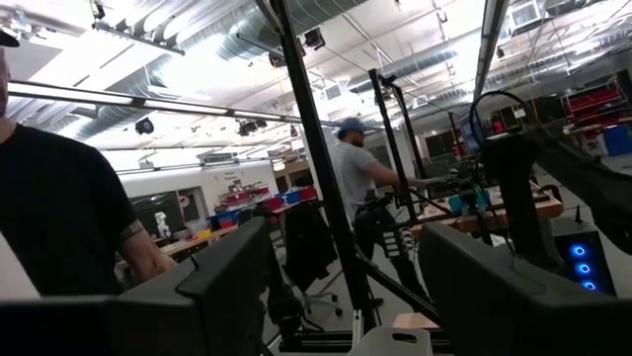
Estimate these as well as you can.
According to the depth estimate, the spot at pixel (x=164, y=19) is 7.6 feet from the camera.
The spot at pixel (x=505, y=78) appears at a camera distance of 16.5 feet.
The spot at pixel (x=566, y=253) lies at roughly 6.8 feet from the camera.
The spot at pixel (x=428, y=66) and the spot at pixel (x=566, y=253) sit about 11.7 feet from each other.
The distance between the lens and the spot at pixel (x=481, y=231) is 5.8 feet.
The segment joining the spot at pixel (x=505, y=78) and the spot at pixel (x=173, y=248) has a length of 17.4 feet.
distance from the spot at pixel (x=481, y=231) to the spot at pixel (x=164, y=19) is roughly 8.3 feet
